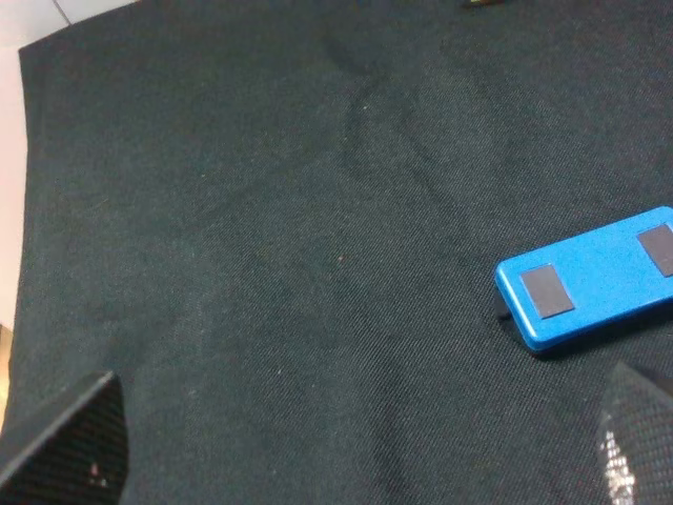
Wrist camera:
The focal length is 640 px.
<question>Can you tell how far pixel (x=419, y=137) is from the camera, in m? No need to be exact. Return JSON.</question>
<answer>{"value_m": 0.48}</answer>
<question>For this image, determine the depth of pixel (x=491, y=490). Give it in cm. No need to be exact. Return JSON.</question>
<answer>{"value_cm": 34}</answer>
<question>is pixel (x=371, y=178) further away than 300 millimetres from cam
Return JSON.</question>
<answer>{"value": true}</answer>
